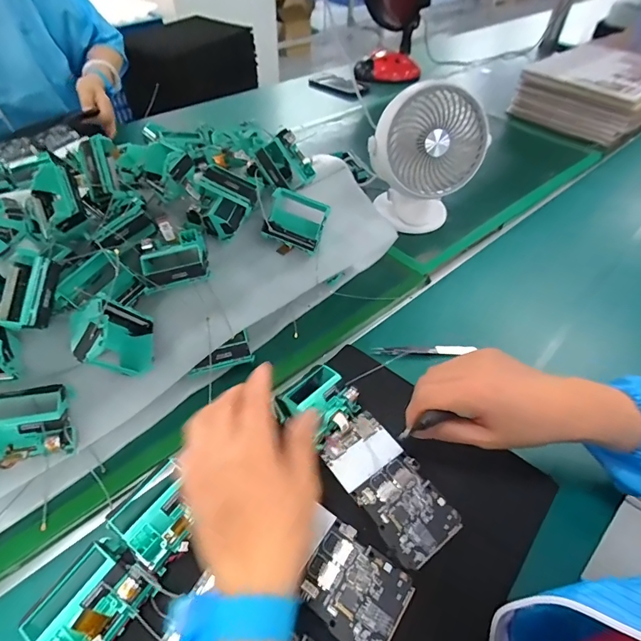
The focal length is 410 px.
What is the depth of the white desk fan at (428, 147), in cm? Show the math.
Edge pixels: (428, 80), (428, 232)
Physical size parallel to the image plane ≈ 21.6 cm
Size in pixels = 232 − 80 = 152 px
Depth = focal length × physical size ÷ size in pixels = 410 × 21.6 ÷ 152 = 58.3 cm
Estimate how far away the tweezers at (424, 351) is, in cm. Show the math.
Edge pixels: (371, 351), (474, 351)
Physical size parallel to the image plane ≈ 12.3 cm
Size in pixels = 474 − 371 = 103 px
Depth = focal length × physical size ÷ size in pixels = 410 × 12.3 ÷ 103 = 49.0 cm
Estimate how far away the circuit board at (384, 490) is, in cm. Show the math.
Edge pixels: (336, 432), (437, 553)
Physical size parallel to the image plane ≈ 14.0 cm
Size in pixels = √((437 − 336)² + (553 − 432)²) = 158 px
Depth = focal length × physical size ÷ size in pixels = 410 × 14.0 ÷ 158 = 36.3 cm
